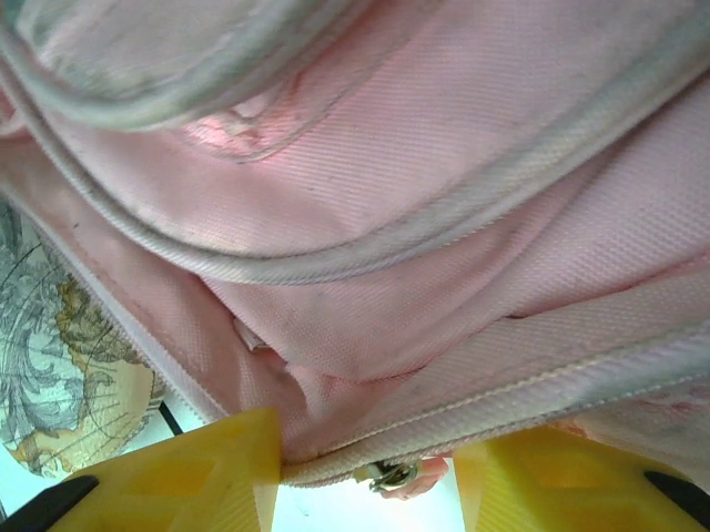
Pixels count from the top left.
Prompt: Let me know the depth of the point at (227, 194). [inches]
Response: About 3.5 in

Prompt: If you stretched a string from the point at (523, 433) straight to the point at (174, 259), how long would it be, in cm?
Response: About 7.6 cm

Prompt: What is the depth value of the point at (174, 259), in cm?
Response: About 9.3 cm

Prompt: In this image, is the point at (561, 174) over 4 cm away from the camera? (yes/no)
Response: Yes

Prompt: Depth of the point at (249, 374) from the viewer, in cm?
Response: About 10.4 cm

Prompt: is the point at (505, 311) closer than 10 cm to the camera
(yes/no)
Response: Yes

